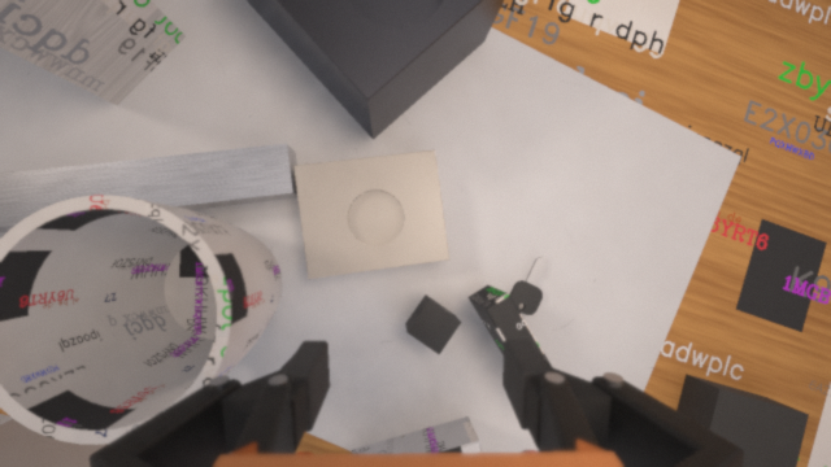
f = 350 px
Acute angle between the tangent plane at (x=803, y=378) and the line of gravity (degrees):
90
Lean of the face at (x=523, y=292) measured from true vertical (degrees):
90
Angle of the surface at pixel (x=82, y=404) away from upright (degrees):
1
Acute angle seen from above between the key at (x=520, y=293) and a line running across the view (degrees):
63
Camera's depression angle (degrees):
85
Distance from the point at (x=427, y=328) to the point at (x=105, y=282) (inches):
6.3
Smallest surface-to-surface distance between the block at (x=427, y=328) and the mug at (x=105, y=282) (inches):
2.9
